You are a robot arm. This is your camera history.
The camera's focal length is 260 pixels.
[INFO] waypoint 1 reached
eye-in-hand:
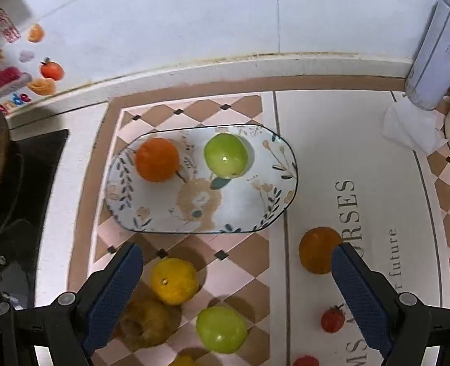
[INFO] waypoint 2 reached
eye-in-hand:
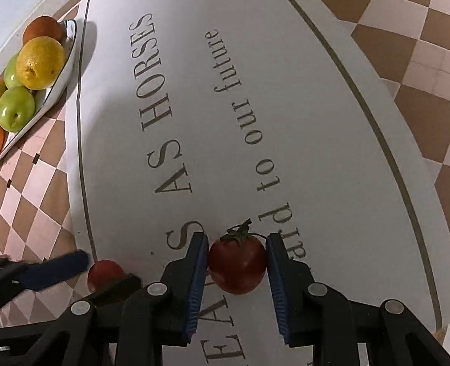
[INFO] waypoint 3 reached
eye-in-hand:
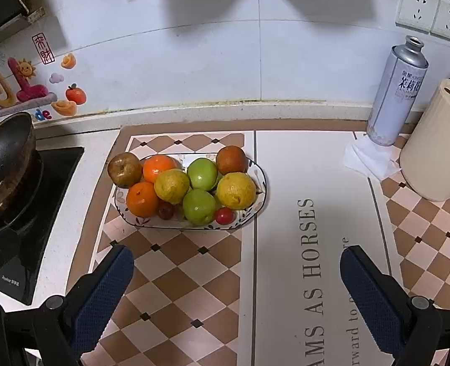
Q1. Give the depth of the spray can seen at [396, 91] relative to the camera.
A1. 14.9 inches

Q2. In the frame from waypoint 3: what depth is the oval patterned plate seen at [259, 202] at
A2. 16.4 inches

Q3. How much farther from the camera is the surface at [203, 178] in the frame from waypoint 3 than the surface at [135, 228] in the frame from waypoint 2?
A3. 9.8 inches

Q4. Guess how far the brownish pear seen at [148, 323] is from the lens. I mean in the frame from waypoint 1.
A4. 9.9 inches

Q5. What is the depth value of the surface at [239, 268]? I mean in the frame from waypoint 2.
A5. 4.3 inches

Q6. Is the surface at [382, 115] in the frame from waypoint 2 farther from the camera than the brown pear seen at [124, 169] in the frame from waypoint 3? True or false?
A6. false

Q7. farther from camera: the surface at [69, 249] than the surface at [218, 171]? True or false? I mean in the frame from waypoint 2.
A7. true

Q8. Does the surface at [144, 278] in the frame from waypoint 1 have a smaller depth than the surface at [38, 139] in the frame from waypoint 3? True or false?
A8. true

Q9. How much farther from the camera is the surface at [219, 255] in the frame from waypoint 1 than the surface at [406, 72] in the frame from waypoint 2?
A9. 7.5 inches

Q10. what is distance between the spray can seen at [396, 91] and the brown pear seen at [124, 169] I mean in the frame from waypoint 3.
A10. 20.2 inches

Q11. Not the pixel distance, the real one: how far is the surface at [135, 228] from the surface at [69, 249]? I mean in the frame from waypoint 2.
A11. 3.3 inches

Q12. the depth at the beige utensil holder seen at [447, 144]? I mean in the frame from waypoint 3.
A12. 12.1 inches

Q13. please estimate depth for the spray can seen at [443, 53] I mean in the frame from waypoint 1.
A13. 9.7 inches

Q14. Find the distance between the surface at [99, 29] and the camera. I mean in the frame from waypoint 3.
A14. 15.6 inches

